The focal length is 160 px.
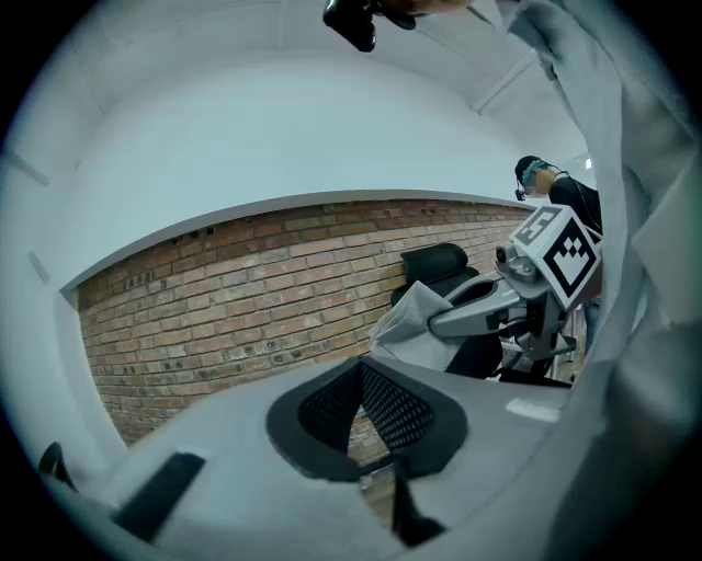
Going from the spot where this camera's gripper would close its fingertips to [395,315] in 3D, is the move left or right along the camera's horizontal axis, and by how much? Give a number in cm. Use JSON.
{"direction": "right", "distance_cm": 4.0}

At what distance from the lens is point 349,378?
0.296 feet

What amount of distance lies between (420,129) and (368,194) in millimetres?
616

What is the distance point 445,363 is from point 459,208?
1.143 m

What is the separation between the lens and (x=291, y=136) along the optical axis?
1.794 ft

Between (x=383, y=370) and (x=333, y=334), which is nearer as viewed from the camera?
(x=383, y=370)

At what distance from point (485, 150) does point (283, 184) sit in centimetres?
156.0

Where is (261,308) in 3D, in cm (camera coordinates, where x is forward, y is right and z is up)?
(59.9, -36.7, -12.0)

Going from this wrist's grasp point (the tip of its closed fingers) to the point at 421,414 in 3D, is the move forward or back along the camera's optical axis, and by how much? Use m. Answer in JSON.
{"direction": "back", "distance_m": 0.054}

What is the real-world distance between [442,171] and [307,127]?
2.357 feet

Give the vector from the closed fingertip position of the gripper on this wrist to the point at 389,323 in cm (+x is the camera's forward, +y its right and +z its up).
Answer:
(8.1, 3.4, -0.1)

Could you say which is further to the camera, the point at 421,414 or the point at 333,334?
the point at 333,334

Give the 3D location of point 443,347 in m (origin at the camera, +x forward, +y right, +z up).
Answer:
(0.181, 0.110, -0.086)

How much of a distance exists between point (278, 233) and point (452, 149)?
114.6 centimetres

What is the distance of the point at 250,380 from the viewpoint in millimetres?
546

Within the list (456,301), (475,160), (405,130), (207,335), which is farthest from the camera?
(475,160)

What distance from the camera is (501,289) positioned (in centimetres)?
14.1

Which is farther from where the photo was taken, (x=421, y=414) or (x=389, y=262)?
(x=389, y=262)

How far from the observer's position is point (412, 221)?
0.839m

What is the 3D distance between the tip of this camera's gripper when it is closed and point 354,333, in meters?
0.606

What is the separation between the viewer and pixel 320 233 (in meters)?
0.698

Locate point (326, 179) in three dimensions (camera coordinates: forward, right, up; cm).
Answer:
(57.2, -10.8, 37.9)

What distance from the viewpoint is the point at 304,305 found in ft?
2.122

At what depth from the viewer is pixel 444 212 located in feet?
3.011

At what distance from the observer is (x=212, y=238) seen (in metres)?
0.568

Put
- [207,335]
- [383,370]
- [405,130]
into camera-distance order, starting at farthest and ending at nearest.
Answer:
[405,130]
[207,335]
[383,370]

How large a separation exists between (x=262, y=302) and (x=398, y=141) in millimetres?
988
